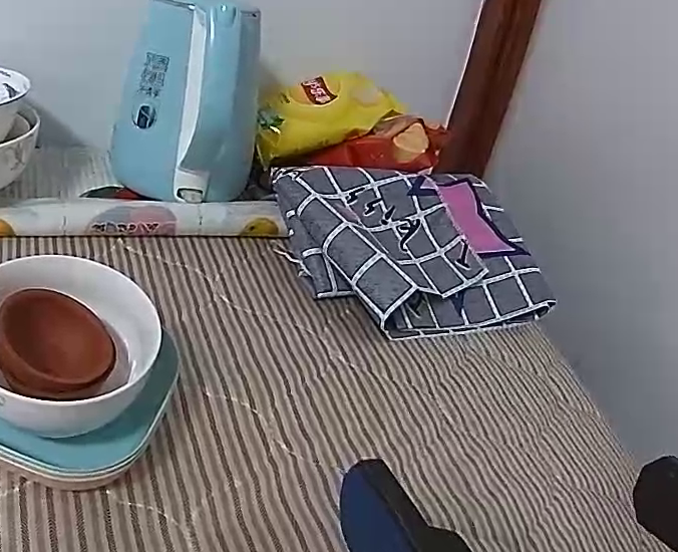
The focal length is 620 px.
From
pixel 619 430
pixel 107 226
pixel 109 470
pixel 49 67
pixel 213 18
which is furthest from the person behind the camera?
pixel 619 430

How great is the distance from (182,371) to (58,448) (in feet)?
0.428

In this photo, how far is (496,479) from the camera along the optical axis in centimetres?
44.8

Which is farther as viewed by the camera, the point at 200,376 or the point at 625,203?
the point at 625,203

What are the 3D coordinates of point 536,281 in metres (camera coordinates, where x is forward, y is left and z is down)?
(0.633, -0.212, 0.004)

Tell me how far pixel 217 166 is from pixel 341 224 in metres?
0.138

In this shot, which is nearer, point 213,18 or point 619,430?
point 213,18

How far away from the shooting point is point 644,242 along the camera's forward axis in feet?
2.155

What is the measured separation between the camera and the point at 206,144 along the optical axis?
0.513m

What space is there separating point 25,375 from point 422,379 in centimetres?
32.4

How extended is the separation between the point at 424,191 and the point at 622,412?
1.170ft

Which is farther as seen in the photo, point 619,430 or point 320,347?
point 619,430

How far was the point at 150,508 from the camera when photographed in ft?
1.084

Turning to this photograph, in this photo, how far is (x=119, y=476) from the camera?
339 mm

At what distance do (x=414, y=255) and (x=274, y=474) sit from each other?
0.941ft

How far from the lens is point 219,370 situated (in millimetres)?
439

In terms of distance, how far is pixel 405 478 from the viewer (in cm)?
42.2

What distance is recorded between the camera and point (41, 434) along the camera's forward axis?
29.9 cm

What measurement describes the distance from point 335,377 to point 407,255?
16.5 centimetres

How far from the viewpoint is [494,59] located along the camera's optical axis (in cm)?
81.5

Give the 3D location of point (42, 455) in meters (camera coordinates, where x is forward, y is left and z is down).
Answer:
(0.301, 0.159, 0.100)

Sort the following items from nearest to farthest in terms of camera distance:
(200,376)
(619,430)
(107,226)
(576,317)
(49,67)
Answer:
1. (200,376)
2. (107,226)
3. (49,67)
4. (619,430)
5. (576,317)

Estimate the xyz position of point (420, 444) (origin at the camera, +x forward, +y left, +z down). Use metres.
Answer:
(0.452, -0.066, 0.123)
